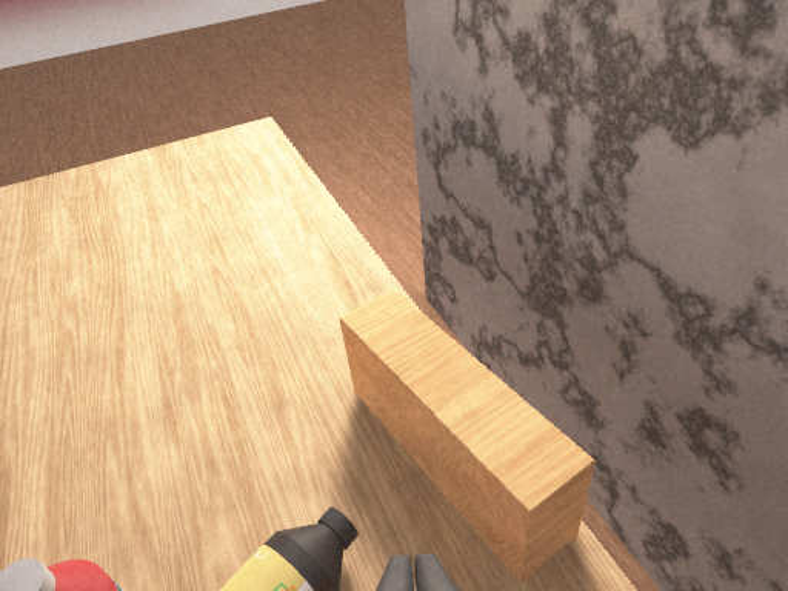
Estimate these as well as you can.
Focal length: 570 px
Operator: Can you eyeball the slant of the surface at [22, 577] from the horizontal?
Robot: 0°
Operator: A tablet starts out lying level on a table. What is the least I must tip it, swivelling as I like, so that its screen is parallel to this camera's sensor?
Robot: 50°
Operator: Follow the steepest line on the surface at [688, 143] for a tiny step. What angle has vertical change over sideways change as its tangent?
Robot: 90°
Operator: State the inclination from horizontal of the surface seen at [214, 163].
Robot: 0°
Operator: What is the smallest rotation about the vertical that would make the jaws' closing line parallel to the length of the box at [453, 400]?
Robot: 57°
